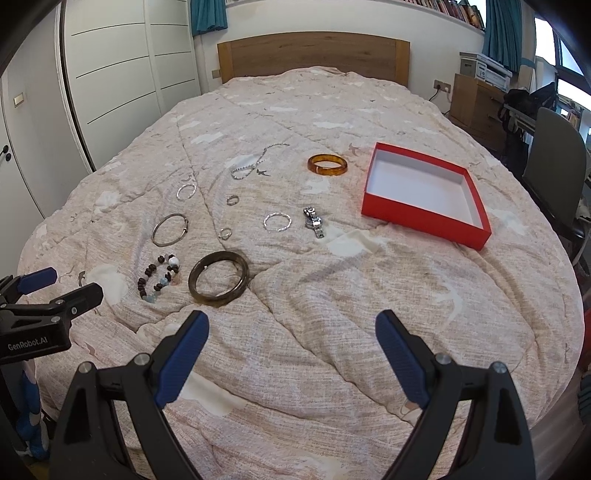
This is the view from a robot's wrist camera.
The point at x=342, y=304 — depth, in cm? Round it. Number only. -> 22
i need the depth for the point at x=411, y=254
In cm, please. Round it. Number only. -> 24
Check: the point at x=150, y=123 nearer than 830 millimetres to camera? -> Nope
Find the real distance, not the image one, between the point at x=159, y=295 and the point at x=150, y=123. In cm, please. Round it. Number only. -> 153
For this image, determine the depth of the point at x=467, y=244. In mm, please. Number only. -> 258
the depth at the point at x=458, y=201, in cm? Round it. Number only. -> 33
